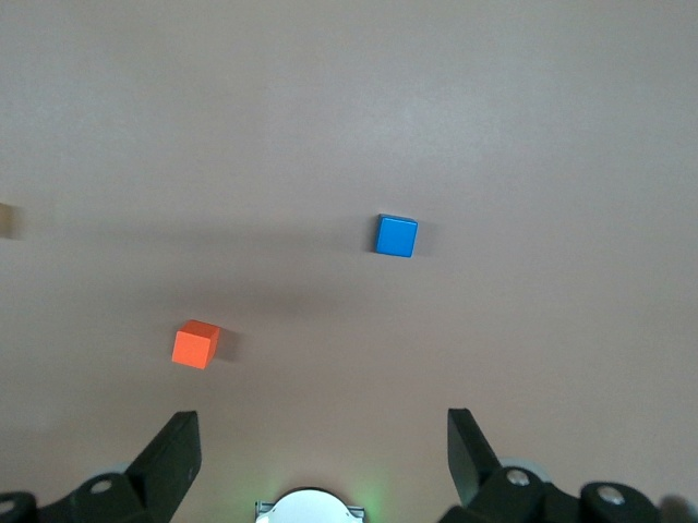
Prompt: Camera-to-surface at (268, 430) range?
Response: It's roughly 69.3cm from the lens.

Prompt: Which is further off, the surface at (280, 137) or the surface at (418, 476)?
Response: That's the surface at (418, 476).

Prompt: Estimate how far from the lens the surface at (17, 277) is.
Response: Maybe 63.6cm.

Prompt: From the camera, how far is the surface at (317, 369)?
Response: I'd say 66.9cm.

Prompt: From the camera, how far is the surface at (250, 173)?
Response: 60.4cm from the camera.

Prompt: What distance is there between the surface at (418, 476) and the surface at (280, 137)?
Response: I'd say 59.2cm.

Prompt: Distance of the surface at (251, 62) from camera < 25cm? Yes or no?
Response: No.

